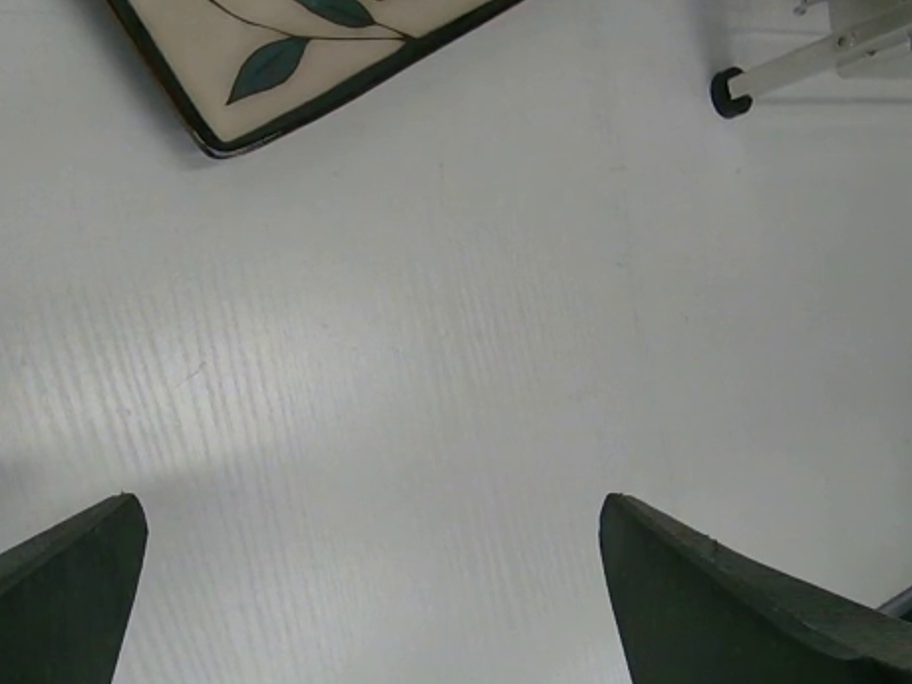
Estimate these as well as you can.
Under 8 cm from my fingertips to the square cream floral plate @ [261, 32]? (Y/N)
N.
